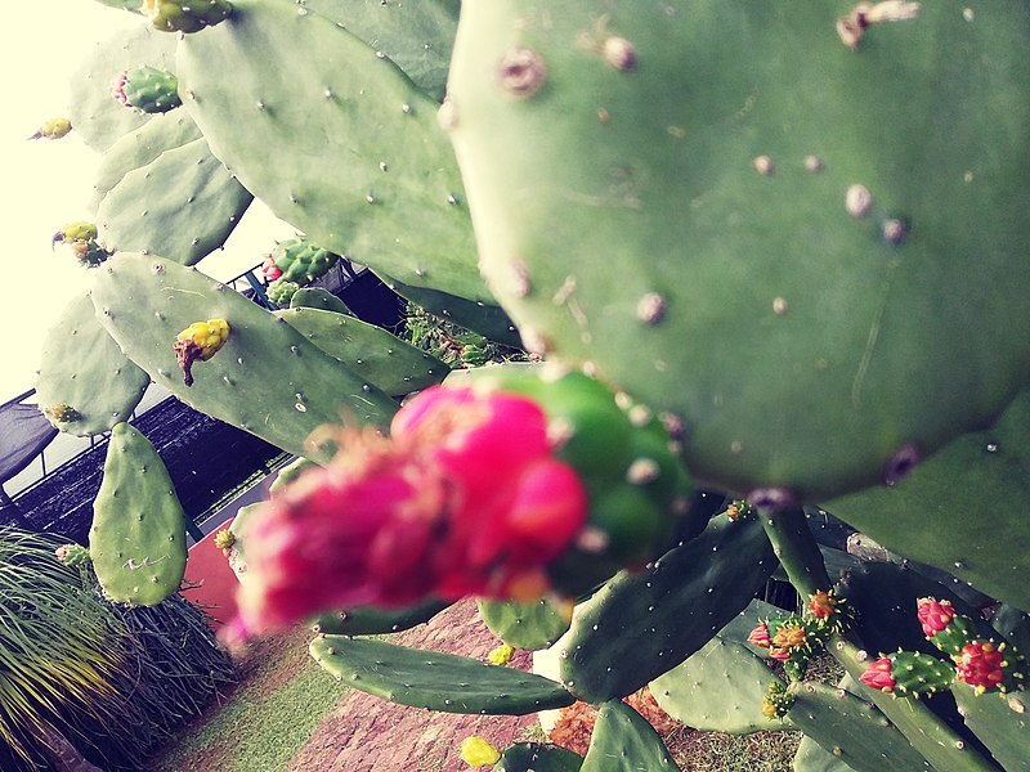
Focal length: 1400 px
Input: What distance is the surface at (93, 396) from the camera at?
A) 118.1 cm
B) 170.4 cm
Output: B
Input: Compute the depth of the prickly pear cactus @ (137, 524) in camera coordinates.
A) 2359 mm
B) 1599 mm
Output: B
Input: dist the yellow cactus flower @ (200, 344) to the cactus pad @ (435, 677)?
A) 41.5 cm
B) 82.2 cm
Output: A
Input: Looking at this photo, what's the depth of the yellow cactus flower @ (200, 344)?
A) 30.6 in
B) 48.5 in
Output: B
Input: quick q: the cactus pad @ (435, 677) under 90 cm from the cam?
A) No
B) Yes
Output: A
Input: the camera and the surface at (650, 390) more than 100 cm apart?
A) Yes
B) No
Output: B
